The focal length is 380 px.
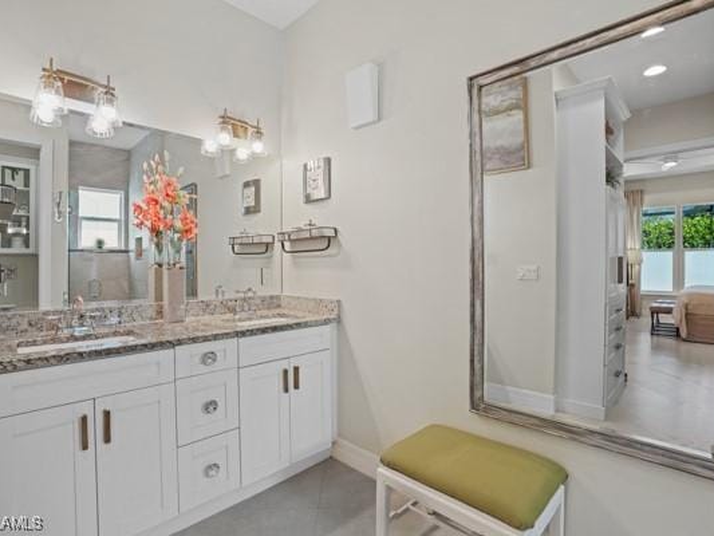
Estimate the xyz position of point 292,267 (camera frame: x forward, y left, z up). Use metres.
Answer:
(2.79, 0.47, 0.01)

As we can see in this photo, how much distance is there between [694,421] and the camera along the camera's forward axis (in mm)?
1254

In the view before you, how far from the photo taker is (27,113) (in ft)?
6.11

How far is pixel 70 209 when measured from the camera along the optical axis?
2007mm

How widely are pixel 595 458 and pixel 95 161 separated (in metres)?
2.76

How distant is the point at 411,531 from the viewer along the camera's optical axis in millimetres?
1769

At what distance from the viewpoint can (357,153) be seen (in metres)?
2.33

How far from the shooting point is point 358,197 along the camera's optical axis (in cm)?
233

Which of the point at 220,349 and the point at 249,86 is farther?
the point at 249,86

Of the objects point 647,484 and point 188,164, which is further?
point 188,164

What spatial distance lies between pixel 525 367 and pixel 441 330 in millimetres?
426

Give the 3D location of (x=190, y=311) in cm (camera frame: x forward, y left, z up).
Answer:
(243, 106, -28)

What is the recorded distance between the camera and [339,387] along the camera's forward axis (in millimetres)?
2451

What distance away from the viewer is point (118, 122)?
6.87 feet

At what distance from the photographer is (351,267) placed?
7.79 ft

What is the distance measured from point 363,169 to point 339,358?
120 cm

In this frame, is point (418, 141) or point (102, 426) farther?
point (418, 141)

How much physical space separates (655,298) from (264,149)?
2.46 metres

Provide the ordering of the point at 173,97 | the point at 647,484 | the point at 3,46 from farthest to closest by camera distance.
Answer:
the point at 173,97, the point at 3,46, the point at 647,484

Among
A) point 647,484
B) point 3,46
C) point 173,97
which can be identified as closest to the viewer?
point 647,484

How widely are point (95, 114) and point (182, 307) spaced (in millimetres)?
1134

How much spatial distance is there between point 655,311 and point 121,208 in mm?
2648

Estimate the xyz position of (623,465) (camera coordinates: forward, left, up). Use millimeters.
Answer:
(1377, -965, -716)
